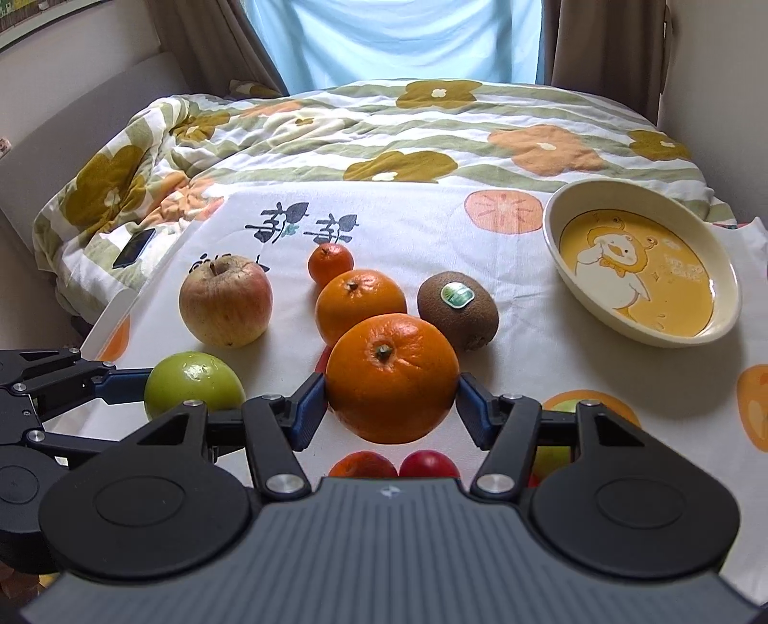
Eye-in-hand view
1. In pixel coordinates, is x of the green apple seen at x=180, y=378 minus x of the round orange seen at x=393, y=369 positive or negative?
negative
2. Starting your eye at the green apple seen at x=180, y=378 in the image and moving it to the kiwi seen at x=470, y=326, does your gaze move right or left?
right
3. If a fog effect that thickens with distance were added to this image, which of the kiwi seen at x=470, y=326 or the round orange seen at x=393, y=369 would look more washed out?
the kiwi
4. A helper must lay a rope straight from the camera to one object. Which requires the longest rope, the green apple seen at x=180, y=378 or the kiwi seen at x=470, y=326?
the kiwi
